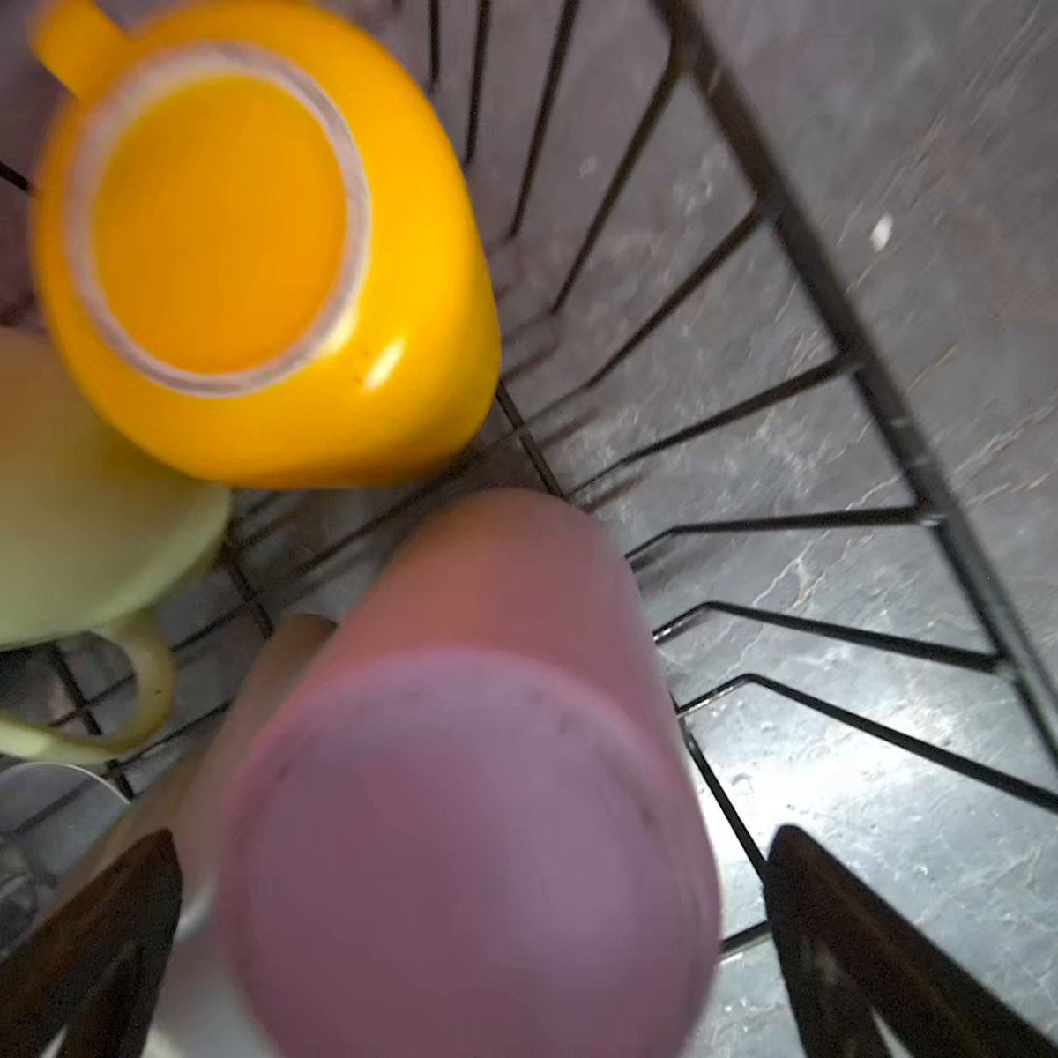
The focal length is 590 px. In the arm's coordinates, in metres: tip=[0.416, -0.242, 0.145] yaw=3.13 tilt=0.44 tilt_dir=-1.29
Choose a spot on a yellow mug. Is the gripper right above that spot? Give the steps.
Yellow mug: at (262, 249)
Spot straight below the gripper: (471, 860)
Error right in the picture: about -0.034 m
Error up in the picture: about 0.092 m
Picture right, in the arm's axes = (cos(yaw), sin(yaw)) = (cos(3.13), sin(3.13)) = (-1.000, 0.012)
Picture up, in the arm's axes = (-sin(yaw), cos(yaw)) = (-0.012, -1.000)
Move = error right * picture right + error up * picture up = -0.034 * (-1.000, 0.012) + 0.092 * (-0.012, -1.000) = (0.033, -0.092) m
New position = tip + move = (0.416, -0.242) + (0.033, -0.092) = (0.449, -0.334) m
Distance to move = sqrt(0.033^2 + (-0.092)^2) = 0.098 m
Lined up (within 0.02 m)? 0.098 >= 0.02, so no
